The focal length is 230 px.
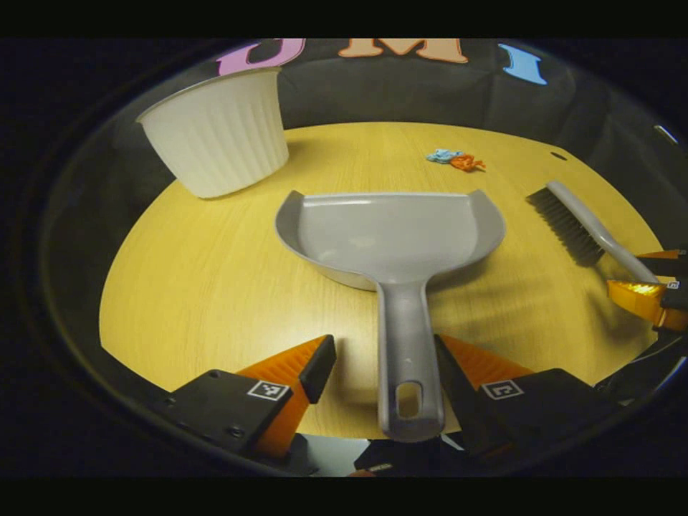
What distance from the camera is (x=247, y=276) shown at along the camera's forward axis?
208 millimetres

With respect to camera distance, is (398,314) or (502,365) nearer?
(502,365)

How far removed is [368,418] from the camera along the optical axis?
4.71 inches

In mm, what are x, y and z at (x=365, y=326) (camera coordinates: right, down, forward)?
(15, 58, 162)

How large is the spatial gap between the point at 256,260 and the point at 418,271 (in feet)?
0.509

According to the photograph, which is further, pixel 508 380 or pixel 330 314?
pixel 330 314

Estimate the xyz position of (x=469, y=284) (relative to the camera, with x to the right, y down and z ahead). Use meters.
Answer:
(0.103, 0.025, 0.167)

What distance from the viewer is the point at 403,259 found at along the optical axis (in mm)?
191

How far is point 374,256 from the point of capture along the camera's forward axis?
197 millimetres

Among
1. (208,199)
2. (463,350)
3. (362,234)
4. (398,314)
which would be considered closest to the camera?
(463,350)

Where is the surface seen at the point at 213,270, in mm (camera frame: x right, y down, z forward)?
(-144, 15, 220)

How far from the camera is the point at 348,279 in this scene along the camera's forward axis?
16.5 centimetres

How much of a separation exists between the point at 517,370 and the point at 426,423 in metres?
0.056

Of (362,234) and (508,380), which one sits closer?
(508,380)

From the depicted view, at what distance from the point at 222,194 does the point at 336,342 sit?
293 millimetres

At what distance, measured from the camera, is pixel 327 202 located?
9.33 inches

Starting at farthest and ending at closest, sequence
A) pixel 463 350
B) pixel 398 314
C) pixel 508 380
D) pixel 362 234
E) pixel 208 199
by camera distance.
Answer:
pixel 208 199
pixel 362 234
pixel 398 314
pixel 463 350
pixel 508 380

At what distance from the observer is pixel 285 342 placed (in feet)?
0.533

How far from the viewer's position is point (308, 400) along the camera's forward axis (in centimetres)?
9.1

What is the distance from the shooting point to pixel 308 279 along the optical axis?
0.642 feet

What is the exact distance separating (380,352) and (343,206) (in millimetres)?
170

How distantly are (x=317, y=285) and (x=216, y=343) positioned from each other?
0.375ft

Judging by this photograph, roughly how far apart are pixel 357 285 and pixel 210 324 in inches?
5.84
